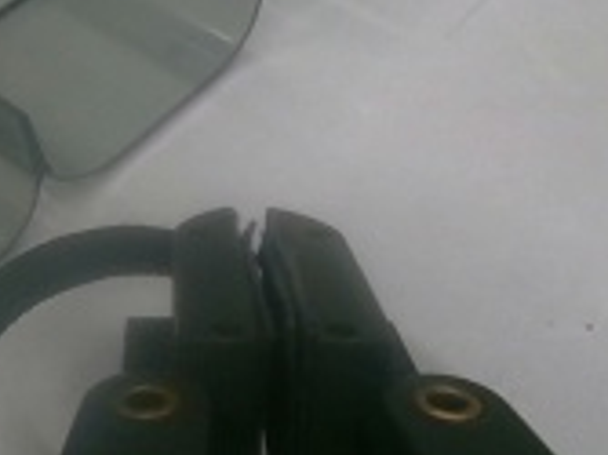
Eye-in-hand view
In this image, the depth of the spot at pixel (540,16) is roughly 6.8 in.
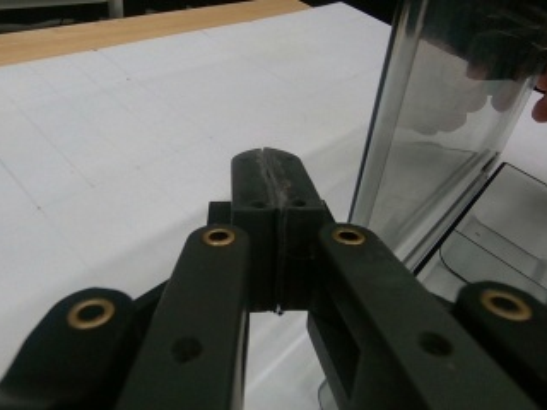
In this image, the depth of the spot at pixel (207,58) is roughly 13.6 in.
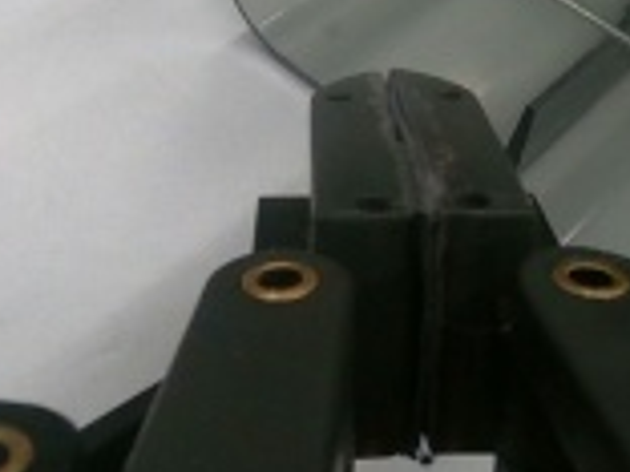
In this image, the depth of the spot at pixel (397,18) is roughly 4.9 in.
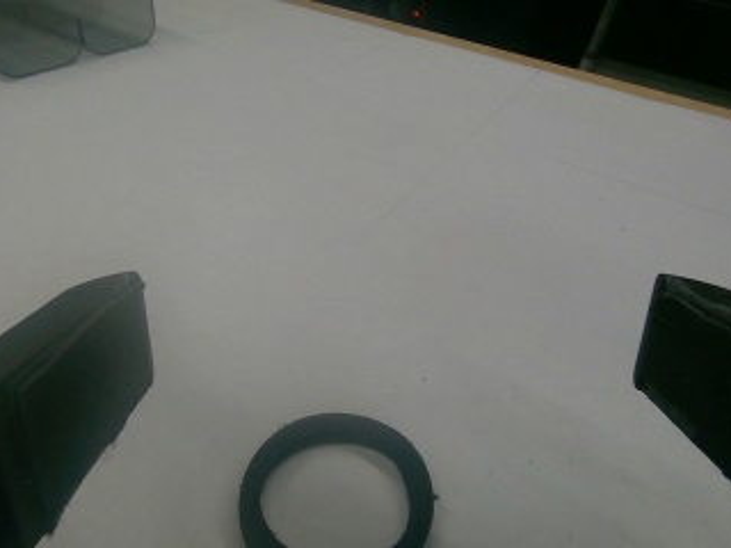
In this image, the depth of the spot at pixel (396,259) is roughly 7.8 in.
